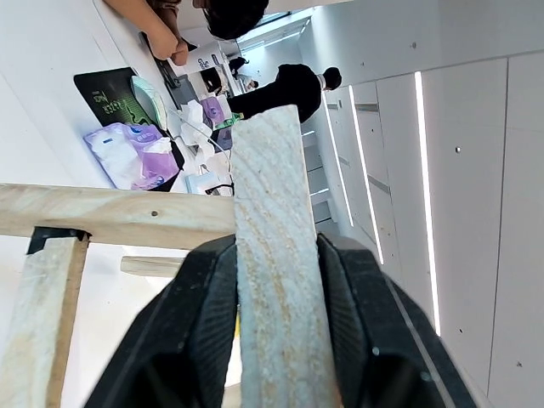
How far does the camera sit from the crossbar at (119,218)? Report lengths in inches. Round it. 5 in
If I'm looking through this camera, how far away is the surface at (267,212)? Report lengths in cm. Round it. 8 cm
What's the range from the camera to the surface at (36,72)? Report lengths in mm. 295 mm
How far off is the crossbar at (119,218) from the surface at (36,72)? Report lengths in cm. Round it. 33 cm
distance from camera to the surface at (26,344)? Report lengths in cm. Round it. 10 cm
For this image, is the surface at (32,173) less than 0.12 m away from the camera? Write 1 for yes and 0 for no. 0
